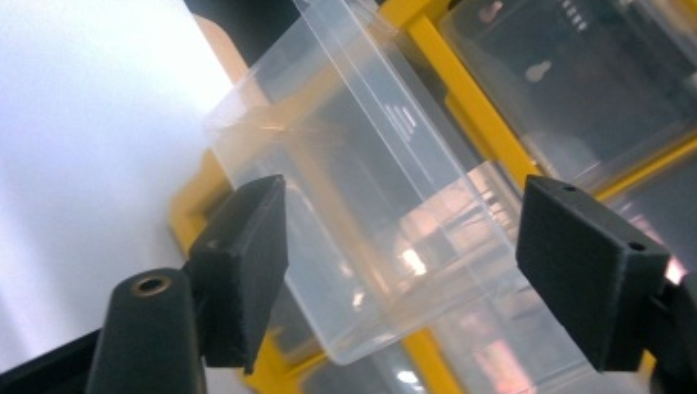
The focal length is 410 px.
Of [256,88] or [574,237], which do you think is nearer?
[574,237]

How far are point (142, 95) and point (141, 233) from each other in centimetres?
13.5

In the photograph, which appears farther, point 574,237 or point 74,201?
point 74,201

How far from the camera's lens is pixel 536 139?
0.194 metres

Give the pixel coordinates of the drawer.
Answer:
(372, 177)

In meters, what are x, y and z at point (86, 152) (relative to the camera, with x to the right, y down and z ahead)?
(-0.169, -0.029, 0.271)

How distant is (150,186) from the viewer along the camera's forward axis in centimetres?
29.7

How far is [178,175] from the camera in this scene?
32.5cm

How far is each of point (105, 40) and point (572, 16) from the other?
1.138 feet

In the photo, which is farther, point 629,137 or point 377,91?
point 629,137

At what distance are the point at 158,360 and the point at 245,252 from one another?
0.023 metres

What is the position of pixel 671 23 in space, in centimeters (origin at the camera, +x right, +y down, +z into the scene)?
(13.4, -7.2, 16.2)

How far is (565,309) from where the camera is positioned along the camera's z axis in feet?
0.270

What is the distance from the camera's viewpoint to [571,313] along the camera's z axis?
0.080 meters

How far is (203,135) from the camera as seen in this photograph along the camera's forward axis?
376 millimetres

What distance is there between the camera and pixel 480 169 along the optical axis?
0.658 ft

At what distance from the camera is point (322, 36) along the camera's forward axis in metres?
0.137

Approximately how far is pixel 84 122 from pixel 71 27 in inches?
3.76
